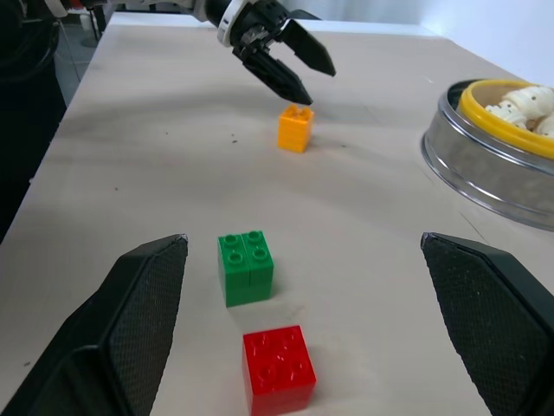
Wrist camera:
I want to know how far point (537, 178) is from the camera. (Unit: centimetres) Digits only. 30.7
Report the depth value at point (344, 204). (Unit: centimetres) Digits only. 30.9
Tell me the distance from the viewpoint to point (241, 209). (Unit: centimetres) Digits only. 28.9
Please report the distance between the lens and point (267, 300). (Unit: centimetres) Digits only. 22.7
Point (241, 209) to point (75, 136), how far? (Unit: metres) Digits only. 0.202
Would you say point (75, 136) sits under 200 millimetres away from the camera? Nope.
